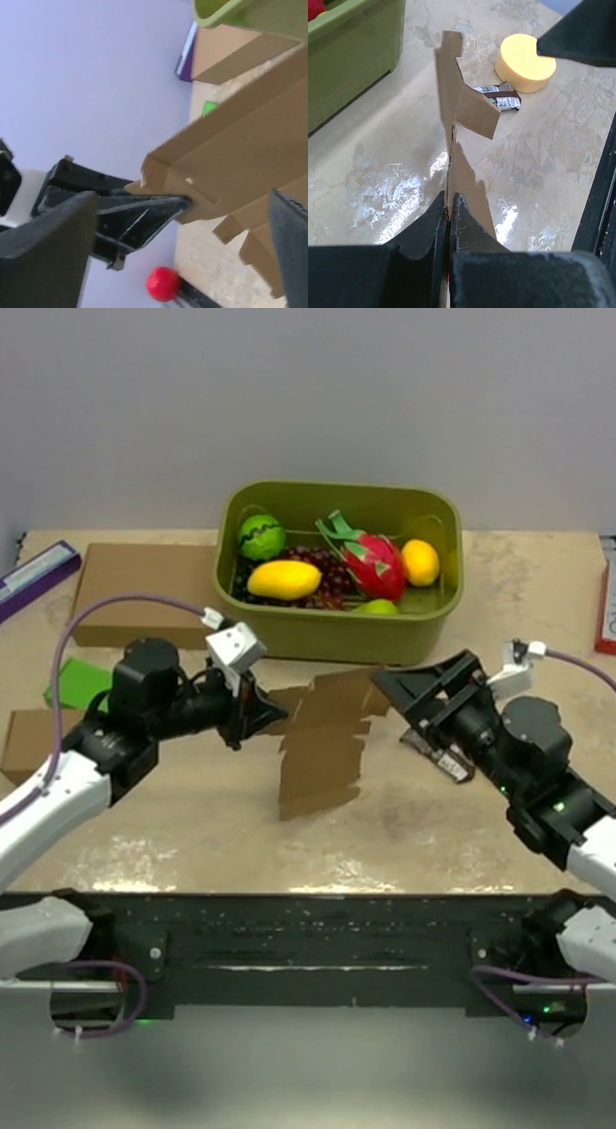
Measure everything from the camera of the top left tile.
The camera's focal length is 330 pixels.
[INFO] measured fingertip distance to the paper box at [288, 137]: 9 cm
